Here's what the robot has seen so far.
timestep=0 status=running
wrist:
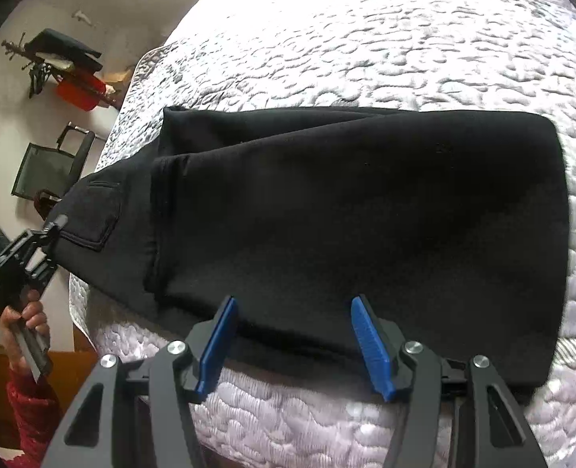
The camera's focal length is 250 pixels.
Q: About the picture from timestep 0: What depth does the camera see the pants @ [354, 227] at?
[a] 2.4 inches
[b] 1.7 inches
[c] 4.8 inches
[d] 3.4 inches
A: c
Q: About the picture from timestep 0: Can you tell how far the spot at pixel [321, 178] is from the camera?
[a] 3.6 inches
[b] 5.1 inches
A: b
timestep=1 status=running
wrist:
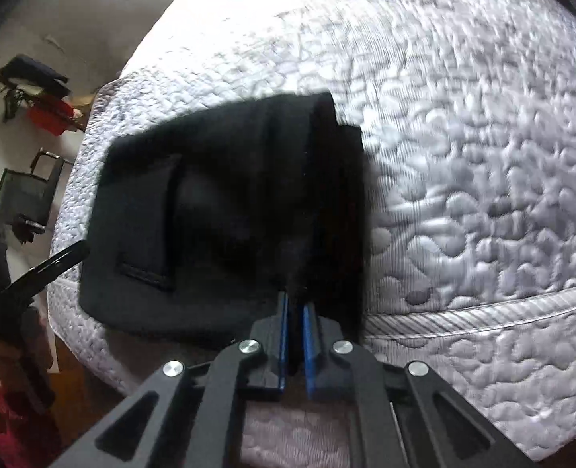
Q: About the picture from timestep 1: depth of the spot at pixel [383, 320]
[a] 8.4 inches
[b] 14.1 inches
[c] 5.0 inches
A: c
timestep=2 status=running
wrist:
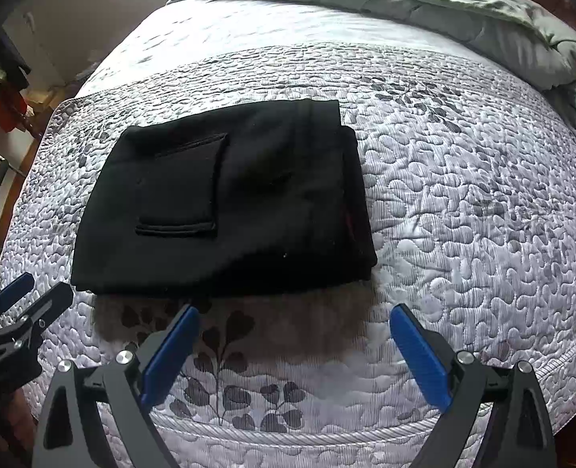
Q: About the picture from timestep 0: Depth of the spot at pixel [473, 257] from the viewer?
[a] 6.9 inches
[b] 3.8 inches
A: b
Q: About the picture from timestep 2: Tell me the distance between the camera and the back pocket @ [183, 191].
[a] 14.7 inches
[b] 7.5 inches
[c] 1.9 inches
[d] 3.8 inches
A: b
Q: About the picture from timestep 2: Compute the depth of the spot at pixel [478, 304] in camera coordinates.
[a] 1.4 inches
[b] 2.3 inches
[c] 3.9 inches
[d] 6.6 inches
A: d
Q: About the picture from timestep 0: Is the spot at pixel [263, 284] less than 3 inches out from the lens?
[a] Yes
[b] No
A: b
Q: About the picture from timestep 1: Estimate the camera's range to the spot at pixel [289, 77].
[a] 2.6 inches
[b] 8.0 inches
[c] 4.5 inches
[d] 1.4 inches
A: b
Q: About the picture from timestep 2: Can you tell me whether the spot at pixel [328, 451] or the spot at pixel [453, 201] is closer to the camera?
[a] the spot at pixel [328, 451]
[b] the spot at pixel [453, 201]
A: a
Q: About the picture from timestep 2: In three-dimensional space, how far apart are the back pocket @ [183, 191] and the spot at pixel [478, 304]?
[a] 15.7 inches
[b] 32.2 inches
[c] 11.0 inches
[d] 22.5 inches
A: c
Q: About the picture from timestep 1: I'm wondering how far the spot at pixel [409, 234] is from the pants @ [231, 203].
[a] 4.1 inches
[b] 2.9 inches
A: a
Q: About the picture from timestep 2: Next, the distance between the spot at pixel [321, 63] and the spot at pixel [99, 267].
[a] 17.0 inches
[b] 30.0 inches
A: a
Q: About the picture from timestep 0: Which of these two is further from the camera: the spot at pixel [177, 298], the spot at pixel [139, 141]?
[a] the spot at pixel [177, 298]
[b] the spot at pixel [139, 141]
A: b
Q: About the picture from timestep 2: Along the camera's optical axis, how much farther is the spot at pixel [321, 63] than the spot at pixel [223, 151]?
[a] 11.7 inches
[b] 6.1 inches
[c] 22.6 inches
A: b
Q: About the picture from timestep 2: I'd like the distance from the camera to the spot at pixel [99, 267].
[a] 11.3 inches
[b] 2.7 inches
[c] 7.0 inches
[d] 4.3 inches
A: c
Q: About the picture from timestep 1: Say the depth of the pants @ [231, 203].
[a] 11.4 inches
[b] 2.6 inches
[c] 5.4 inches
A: c
